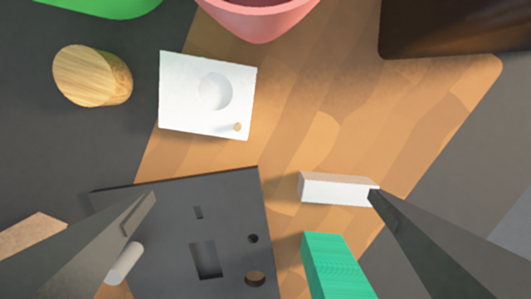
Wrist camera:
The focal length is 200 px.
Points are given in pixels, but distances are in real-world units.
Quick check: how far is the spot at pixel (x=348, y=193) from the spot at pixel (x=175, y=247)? 21.5 centimeters
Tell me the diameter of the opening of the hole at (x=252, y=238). 1.4 centimeters
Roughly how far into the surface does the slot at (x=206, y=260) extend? 0.7 centimeters
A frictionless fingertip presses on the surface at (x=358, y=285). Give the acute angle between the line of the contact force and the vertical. 90°
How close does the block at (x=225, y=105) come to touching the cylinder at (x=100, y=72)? 3.8 centimeters
